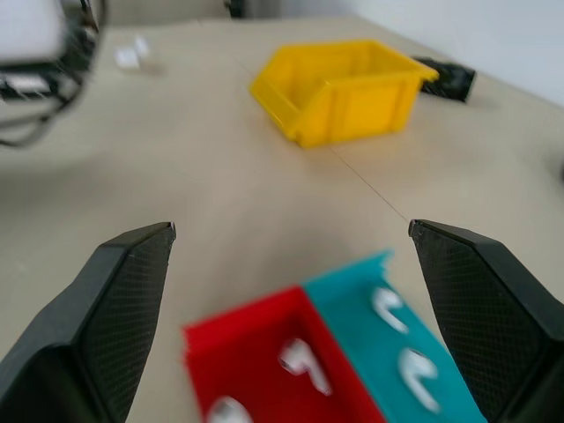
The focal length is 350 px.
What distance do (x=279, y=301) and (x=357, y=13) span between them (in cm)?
87.9

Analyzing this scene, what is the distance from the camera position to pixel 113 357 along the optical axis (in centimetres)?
6.4

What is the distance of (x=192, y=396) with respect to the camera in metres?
0.201

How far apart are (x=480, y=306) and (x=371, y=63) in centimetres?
47.6

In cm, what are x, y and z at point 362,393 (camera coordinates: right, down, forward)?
(4.5, 9.5, 17.9)

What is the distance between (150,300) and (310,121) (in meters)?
0.332

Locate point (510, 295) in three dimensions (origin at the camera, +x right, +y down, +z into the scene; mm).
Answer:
(42, 16, 62)

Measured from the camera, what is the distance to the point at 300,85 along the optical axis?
461 mm

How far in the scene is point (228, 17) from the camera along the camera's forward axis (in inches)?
39.95

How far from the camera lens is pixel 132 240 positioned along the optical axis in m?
0.078

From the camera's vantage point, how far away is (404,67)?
428mm

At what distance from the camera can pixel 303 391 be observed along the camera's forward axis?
205mm

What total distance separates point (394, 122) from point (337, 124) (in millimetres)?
84

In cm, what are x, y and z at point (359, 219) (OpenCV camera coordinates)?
(7.9, 0.9, 32.9)

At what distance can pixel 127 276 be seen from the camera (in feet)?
0.228

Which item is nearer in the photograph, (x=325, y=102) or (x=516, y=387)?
(x=516, y=387)

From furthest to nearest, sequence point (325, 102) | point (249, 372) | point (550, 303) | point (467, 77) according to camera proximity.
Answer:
1. point (467, 77)
2. point (325, 102)
3. point (249, 372)
4. point (550, 303)

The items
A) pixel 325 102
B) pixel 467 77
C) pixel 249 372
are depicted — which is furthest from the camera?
pixel 467 77

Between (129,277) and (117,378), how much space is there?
0.019m

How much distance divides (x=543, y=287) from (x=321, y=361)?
0.174m

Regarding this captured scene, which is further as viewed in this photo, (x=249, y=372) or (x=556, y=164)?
(x=556, y=164)

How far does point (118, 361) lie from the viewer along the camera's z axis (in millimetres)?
65
